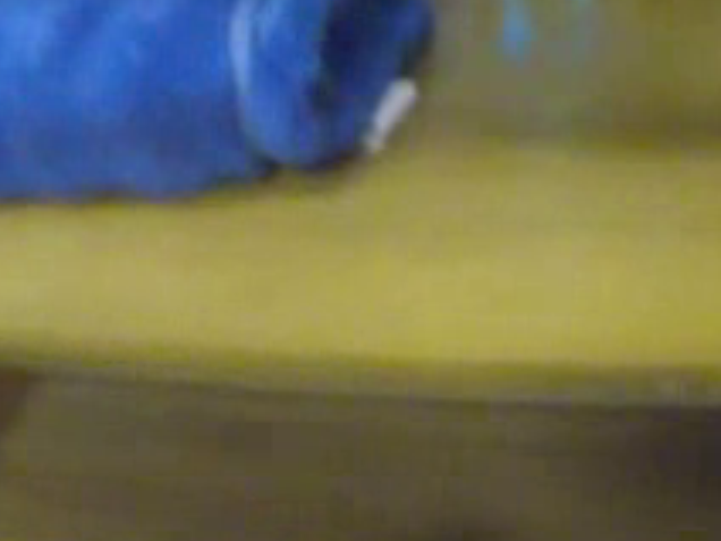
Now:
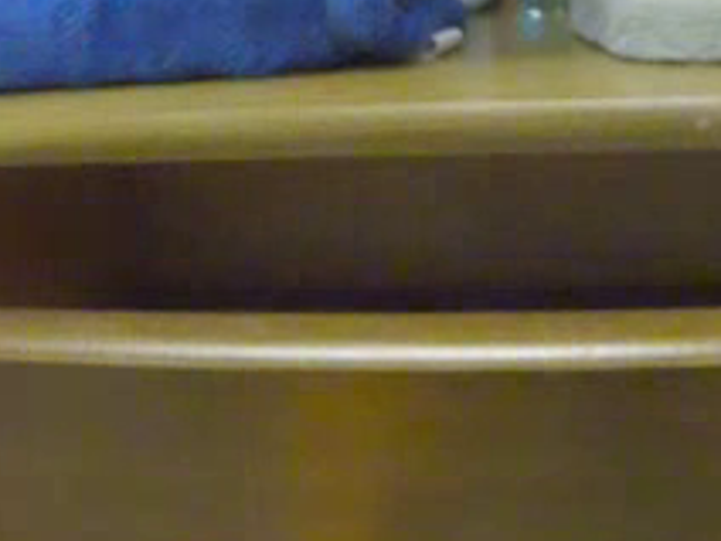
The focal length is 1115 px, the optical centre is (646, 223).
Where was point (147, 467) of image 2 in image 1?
out of view
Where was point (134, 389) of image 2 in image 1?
out of view
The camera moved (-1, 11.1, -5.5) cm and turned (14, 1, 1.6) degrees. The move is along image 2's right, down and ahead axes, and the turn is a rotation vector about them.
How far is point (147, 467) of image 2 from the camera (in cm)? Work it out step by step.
In image 1: out of view, so can't triangulate
Estimated depth ≈ 14.0 cm
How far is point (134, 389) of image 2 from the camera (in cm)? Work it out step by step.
In image 1: out of view, so can't triangulate
Estimated depth ≈ 13.6 cm
